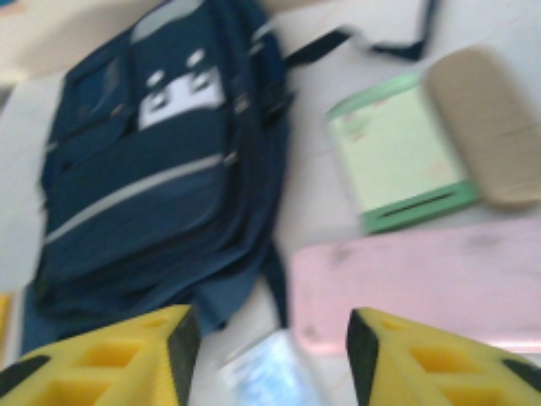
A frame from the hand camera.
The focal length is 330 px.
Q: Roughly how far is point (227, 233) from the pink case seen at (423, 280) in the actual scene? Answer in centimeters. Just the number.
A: 15.9
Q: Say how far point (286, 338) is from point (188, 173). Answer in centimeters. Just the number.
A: 17.5
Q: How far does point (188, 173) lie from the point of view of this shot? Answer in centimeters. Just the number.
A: 31.4
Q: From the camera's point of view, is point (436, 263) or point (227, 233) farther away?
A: point (227, 233)
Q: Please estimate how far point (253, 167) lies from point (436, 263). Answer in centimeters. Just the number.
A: 17.2
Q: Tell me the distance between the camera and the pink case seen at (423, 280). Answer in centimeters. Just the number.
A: 24.5
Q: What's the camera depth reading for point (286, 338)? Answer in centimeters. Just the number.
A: 29.4
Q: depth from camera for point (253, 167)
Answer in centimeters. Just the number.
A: 31.1
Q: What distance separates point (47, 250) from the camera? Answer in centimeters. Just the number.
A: 35.7
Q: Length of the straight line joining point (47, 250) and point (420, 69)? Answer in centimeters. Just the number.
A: 44.2
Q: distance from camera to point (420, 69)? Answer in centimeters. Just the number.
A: 34.5
